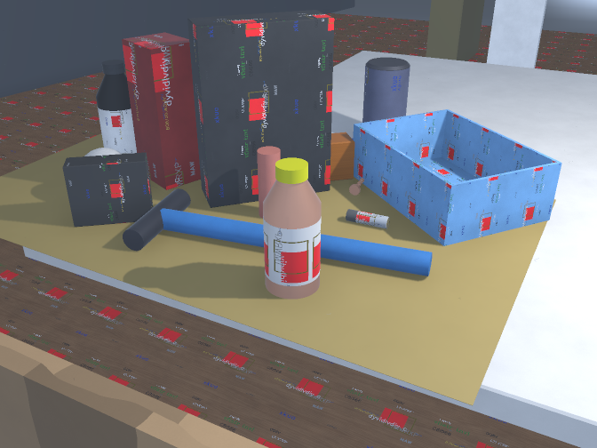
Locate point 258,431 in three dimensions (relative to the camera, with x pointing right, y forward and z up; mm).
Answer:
(-81, 1236, -417)

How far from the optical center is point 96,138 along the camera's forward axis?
0.987m

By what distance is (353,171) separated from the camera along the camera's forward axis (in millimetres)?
837

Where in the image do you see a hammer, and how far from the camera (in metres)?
(253, 236), 0.668 metres

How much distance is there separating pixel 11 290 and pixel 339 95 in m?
1.084

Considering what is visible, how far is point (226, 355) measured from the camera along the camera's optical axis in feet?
4.722

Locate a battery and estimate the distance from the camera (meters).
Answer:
(368, 219), 0.719 meters

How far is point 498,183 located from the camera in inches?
26.64

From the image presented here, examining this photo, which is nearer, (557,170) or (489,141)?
(557,170)

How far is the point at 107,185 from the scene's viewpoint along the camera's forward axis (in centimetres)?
70.5

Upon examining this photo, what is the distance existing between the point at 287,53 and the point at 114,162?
0.234 metres

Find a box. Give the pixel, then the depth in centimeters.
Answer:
[261,97], 72.2 centimeters

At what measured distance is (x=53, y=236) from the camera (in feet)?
2.312

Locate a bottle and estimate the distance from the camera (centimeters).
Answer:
(291,232), 56.0 centimeters

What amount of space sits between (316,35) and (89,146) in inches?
17.23

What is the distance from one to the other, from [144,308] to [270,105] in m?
1.011

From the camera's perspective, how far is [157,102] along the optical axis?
0.757 metres

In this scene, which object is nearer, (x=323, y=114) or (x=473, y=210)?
(x=473, y=210)

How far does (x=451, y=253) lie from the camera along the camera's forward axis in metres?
0.670

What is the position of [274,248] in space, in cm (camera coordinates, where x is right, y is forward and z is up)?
(-2.3, 57.5, -2.3)

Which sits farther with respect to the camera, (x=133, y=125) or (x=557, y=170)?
(x=133, y=125)
